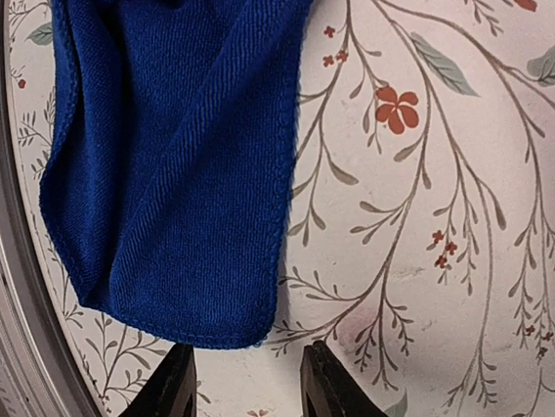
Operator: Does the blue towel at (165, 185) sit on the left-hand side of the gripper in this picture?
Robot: Yes
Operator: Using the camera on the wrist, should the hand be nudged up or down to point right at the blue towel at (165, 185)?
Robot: Up
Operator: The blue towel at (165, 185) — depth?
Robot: 115 mm
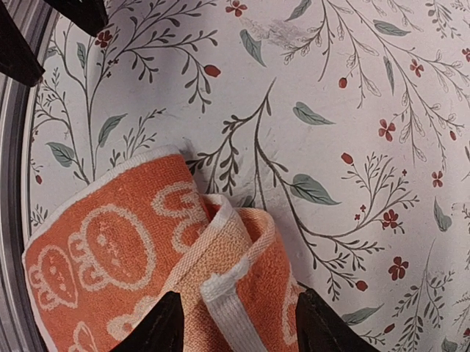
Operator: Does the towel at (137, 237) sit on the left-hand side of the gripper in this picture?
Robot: Yes
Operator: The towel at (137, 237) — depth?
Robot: 118 mm
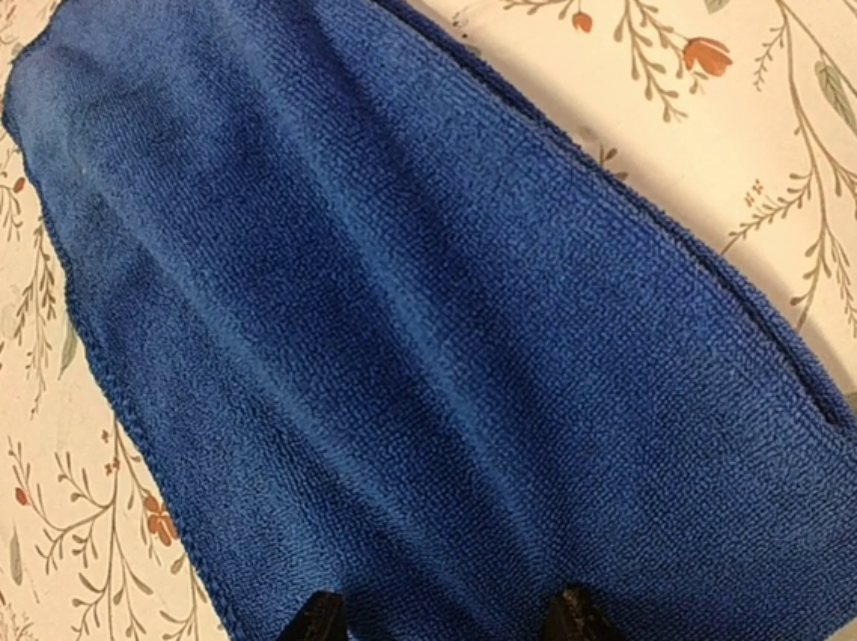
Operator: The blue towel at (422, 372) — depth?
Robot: 96 mm
